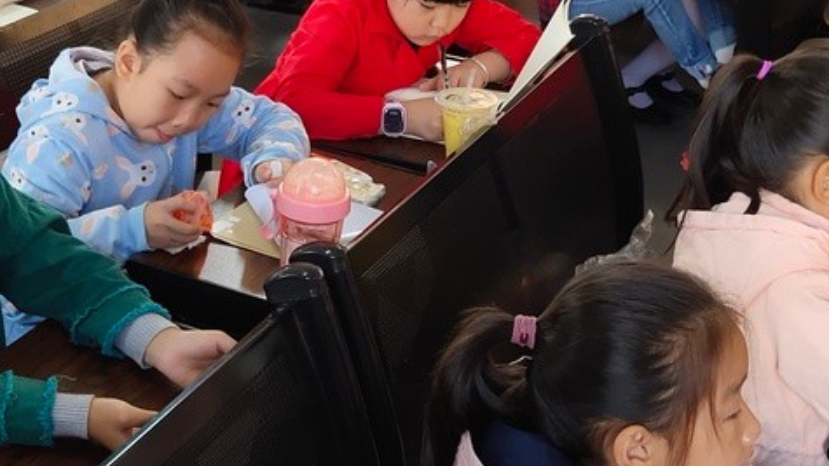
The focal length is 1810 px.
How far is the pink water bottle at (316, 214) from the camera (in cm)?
224.8
